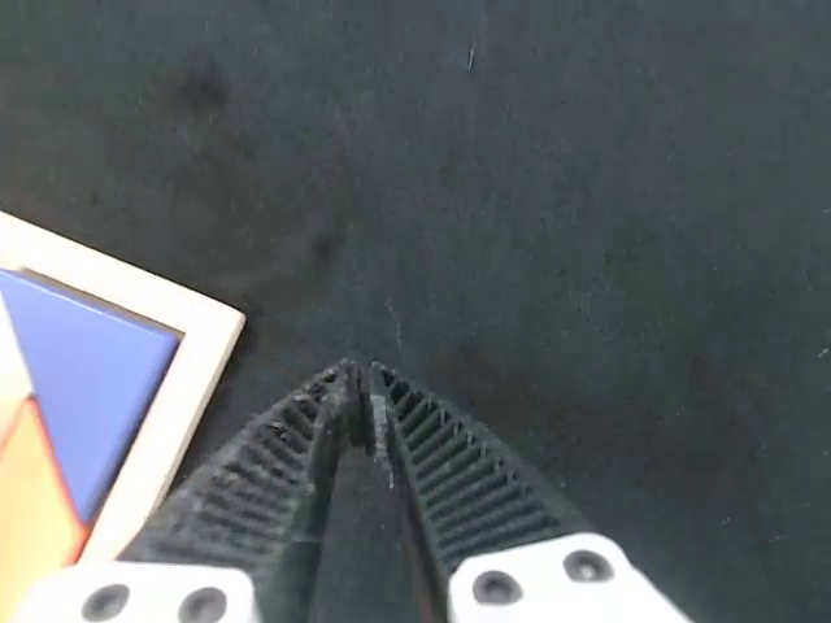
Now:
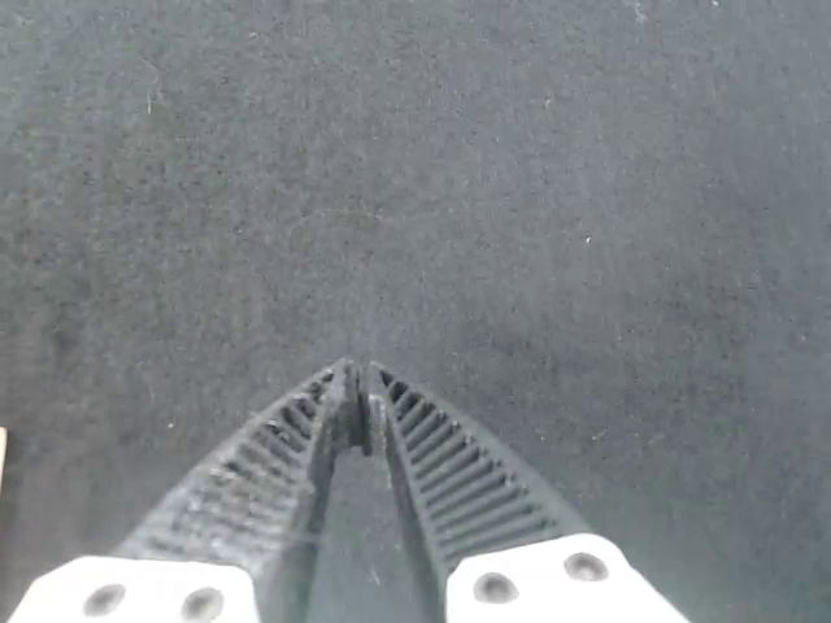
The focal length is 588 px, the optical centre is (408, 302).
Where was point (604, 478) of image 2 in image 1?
[765, 583]
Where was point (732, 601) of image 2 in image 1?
out of view
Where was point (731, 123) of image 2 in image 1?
out of view
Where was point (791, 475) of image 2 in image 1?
out of view
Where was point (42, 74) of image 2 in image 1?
out of view
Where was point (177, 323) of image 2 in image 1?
[431, 279]
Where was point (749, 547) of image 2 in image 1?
out of view
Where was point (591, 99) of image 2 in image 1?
out of view
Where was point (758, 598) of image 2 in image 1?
out of view
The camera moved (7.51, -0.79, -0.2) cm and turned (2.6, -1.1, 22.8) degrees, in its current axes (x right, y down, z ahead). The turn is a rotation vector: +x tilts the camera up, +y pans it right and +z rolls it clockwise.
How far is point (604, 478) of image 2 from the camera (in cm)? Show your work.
Match in image 1: (765, 583)
Lens distortion: small
Corrected for the turn = (765, 583) rotated by (-2.6, 1.1, -22.8) degrees = (876, 451)
Parallax in x = 876 − 604 = 272 px
Pixels from centre = 876 − 408 = 468 px
Depth = (focal length × move right − pixels from centre × move ahead) ÷ parallax = (588 × 7.51 − 468 × (-0.2)) ÷ 272 = (4415.88 − (-93.6)) ÷ 272 = 4509.48 ÷ 272 = 16.6 cm
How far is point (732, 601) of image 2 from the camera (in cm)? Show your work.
Match in image 1: out of view, so can't triangulate
Depth by eye ≈ 15.9 cm
